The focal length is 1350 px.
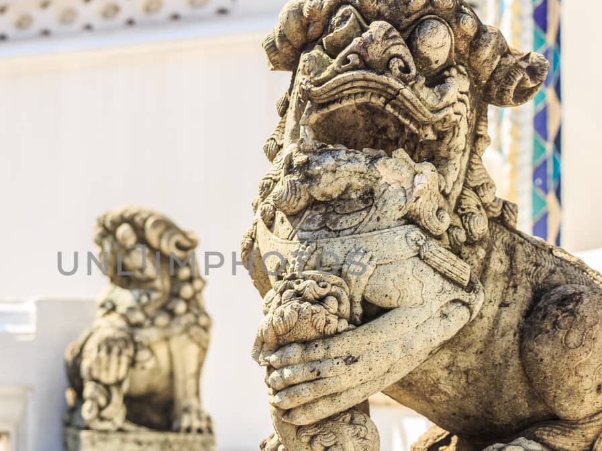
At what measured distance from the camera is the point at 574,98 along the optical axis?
18.7 ft

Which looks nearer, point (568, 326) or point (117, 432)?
point (568, 326)

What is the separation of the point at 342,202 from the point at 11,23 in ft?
21.7

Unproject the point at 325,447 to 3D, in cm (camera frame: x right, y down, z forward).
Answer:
(5, 42, 254)

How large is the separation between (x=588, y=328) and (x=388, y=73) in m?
0.64

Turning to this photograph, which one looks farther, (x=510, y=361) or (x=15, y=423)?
(x=15, y=423)

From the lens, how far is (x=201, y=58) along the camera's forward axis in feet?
26.8

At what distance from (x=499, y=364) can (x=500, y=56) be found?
0.64m

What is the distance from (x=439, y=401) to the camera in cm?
287

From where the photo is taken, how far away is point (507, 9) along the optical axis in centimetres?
606

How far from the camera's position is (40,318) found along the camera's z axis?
6143 mm

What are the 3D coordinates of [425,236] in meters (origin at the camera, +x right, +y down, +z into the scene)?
(0.24, 0.02, 2.67)

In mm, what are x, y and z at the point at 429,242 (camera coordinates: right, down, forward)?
(250, 34, 2658)

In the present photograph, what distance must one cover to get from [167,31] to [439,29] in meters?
5.68

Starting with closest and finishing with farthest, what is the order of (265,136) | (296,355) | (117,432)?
(296,355), (117,432), (265,136)

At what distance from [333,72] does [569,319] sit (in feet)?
2.23

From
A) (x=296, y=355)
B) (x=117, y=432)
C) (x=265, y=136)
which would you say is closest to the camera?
(x=296, y=355)

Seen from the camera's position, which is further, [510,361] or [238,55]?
[238,55]

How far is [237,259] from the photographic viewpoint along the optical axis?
7.65 meters

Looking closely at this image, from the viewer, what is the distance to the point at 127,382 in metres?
5.64

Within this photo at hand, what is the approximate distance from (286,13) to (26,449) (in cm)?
378

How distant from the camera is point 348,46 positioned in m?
2.69

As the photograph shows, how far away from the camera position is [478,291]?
107 inches
